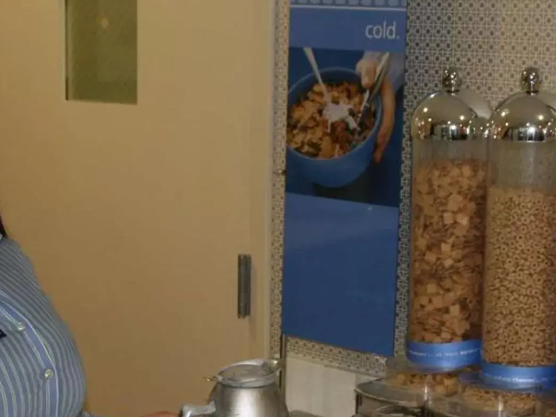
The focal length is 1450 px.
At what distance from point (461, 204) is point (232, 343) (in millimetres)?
806

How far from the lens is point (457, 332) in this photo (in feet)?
6.88

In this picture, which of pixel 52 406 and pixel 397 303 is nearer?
pixel 52 406

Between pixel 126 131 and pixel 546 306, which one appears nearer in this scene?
pixel 546 306

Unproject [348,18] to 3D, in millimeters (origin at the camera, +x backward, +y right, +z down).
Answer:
(-2341, 112, -304)

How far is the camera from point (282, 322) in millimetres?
2561

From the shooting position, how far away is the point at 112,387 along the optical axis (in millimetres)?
3058

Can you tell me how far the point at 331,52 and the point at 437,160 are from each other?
352mm

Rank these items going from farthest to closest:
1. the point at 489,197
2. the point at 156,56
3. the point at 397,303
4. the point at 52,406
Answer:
the point at 156,56
the point at 397,303
the point at 489,197
the point at 52,406

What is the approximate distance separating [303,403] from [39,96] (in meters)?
1.03

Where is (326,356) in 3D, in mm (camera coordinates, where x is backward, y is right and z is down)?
(-2571, 86, 263)

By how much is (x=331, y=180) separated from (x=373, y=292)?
205 millimetres

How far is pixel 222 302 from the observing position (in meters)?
2.78

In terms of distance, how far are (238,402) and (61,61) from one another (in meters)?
1.55

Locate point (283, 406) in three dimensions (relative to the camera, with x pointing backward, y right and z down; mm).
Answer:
(-1823, 7, 251)

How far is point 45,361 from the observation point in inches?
68.2

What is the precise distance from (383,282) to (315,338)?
198mm

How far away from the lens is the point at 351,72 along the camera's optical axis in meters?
2.36

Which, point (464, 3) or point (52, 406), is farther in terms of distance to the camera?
point (464, 3)

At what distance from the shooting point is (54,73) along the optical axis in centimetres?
316

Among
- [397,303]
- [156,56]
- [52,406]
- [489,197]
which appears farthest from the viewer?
[156,56]

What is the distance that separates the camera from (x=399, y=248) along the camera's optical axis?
7.96ft

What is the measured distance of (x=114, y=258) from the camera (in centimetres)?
304
